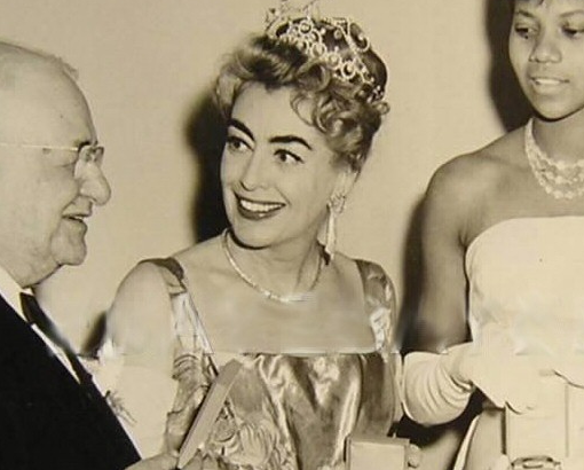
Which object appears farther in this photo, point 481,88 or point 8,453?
point 481,88

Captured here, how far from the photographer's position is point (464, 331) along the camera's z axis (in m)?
2.06

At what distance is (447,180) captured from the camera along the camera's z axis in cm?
213

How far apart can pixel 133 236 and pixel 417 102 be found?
55 cm

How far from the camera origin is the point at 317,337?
203cm

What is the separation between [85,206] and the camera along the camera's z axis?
1.94 m

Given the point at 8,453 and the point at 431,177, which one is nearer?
the point at 8,453

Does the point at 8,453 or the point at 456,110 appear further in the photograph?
the point at 456,110

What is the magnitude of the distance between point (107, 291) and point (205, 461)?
1.25 feet

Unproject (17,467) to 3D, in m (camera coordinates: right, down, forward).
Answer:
(-0.37, 0.31, 1.74)

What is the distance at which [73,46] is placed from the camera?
2293 millimetres

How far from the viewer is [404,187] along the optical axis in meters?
2.24

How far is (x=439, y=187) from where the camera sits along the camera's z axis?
2139mm

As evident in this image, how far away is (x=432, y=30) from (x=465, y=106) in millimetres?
141

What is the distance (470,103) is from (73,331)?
776 mm

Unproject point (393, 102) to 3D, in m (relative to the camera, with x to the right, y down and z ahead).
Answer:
(0.18, -0.23, 2.24)

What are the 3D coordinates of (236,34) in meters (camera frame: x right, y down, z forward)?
(-0.09, -0.34, 2.25)

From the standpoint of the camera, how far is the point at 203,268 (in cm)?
203

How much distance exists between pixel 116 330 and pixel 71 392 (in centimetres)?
24

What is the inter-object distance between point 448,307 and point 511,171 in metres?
0.24

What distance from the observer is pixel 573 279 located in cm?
194
